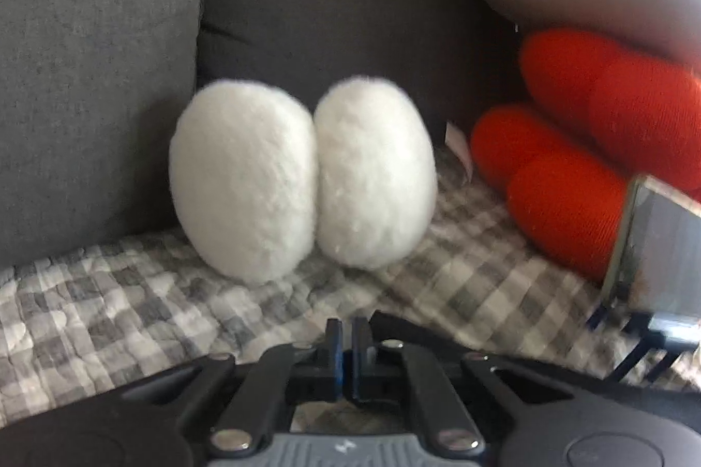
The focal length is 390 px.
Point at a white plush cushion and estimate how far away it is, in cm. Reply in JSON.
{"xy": [376, 193], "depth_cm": 19.0}
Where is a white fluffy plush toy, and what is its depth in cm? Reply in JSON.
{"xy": [262, 179], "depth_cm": 17.8}
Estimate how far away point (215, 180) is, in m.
0.184
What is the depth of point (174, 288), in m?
0.206
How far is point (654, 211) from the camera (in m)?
0.178
